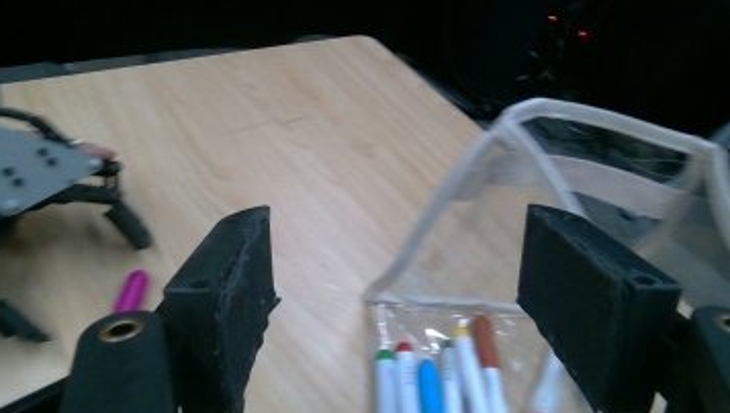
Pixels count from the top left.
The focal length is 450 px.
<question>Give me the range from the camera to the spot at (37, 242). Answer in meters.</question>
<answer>The spot at (37, 242) sits about 0.346 m away.</answer>
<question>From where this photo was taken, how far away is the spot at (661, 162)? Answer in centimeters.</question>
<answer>Depth: 29.3 cm.</answer>
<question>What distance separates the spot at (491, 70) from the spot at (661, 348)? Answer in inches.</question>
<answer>They're about 70.5 in apart.</answer>
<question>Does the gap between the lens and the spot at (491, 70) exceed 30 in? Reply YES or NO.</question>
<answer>YES</answer>
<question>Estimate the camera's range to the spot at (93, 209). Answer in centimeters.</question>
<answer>37.8 cm or so.</answer>
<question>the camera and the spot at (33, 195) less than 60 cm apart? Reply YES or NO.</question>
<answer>YES</answer>
